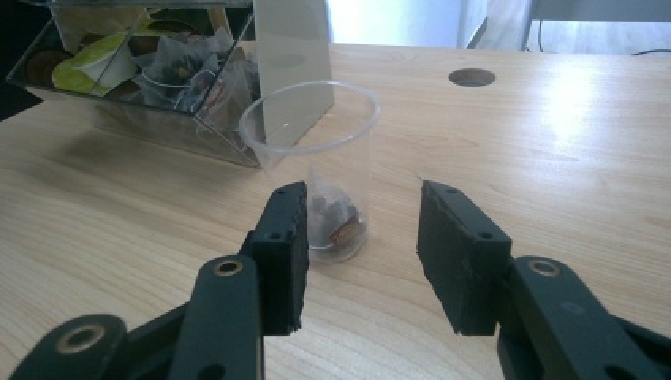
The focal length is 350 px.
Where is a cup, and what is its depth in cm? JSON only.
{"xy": [306, 125], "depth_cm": 22.1}
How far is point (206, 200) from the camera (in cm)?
27.9
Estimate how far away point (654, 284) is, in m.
0.182
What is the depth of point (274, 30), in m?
0.261
